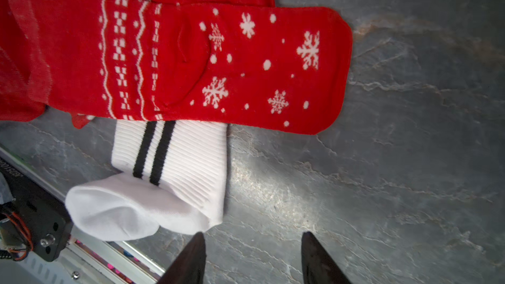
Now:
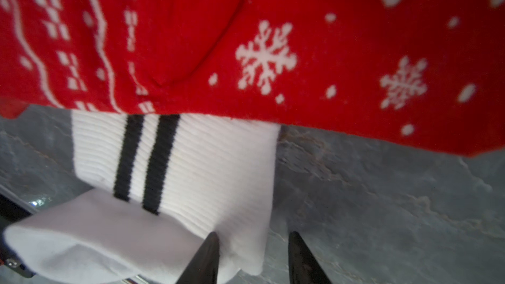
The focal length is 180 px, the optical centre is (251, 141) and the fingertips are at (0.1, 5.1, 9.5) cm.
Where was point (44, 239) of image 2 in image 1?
[86, 202]
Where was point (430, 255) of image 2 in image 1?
[320, 201]
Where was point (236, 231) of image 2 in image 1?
[205, 195]
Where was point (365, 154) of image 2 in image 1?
[273, 139]
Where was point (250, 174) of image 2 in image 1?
[213, 153]
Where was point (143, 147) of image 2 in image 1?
[154, 141]
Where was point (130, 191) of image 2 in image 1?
[143, 170]
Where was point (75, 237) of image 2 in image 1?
[112, 191]
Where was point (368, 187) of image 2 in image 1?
[278, 159]
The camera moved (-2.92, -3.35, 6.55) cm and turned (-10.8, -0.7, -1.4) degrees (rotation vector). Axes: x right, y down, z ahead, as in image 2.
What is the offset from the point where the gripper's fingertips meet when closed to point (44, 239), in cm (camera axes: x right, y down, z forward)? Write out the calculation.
Match in image 1: (86, 202)
Lens distortion: small
Without the rotation = (86, 202) rotated by (10.8, 0.7, 1.4) degrees = (96, 162)
Parallax in y = 162 - 239 = -77 px
Pixels from centre = 162 - 141 = 21 px
Depth = (focal length × move down - pixels from centre × move ahead) / parallax = (180 × (-3.35) - 21 × 6.55) / (-77) = (-603 - 137.55) / (-77) = -740.55 / (-77) = 9.6 cm
Right of the camera ≈ -11.1 cm
Down from the camera ≈ 4.9 cm
Offset = (right, down, depth) - fingertips = (-11.1, 4.9, 9.6) - (0.1, 5.1, 9.5) = (-11.2, -0.2, 0.1) cm
Between the fingers? no
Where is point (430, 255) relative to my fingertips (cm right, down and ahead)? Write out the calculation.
Match in image 1: (320, 201)
Lens distortion: small
Without the rotation = (320, 201) rotated by (10.8, 0.7, 1.4) degrees = (318, 167)
Parallax in x = 318 - 430 = -112 px
Pixels from centre = 318 - 251 = 67 px
Depth = (focal length × move right - pixels from centre × move ahead) / parallax = (180 × (-2.92) - 67 × 6.55) / (-112) = (-525.6 - 438.85) / (-112) = -964.45 / (-112) = 8.6 cm
Right of the camera ≈ 8.6 cm
Down from the camera ≈ 5.1 cm
Offset = (right, down, depth) - fingertips = (8.6, 5.1, 8.6) - (0.1, 5.1, 9.5) = (8.5, 0.0, -0.9) cm
Between the fingers? no
